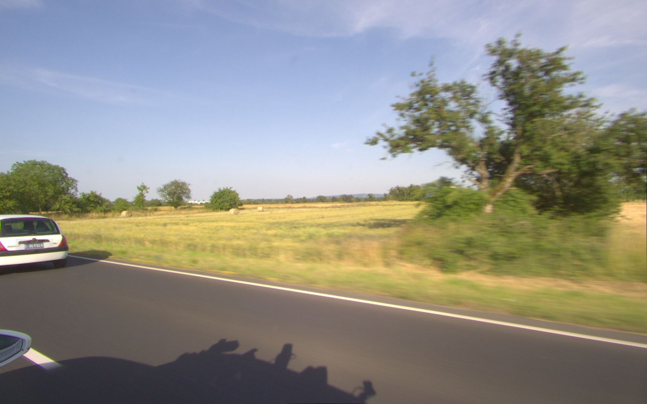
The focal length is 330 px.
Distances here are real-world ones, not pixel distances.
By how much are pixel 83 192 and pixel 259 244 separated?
232ft

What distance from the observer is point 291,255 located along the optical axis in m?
12.2

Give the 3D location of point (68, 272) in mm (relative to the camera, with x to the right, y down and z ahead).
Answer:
(-6291, 1520, 8139)

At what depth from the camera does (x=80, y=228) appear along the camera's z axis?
23310 millimetres

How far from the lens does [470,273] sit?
876 centimetres

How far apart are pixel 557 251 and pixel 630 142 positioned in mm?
7296

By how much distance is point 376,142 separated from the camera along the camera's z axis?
1620cm

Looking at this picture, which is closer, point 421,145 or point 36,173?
point 421,145

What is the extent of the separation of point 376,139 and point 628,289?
11020mm

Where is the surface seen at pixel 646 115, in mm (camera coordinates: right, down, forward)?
(13130, -3644, 13474)

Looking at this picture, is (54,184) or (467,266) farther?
(54,184)

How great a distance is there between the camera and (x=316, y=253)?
11.6 meters

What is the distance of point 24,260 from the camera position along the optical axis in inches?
291

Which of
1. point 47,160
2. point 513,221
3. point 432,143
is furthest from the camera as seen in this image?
point 47,160

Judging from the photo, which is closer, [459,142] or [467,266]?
[467,266]

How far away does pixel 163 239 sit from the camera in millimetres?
15808

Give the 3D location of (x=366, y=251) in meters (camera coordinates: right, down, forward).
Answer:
(1.32, 1.30, 10.36)

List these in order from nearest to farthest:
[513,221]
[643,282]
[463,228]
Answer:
1. [643,282]
2. [463,228]
3. [513,221]

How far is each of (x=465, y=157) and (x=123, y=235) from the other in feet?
58.5

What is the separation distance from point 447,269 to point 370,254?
244 centimetres

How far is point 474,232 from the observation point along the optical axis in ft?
31.4

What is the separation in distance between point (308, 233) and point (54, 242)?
11.2 metres

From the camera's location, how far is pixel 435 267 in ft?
30.6
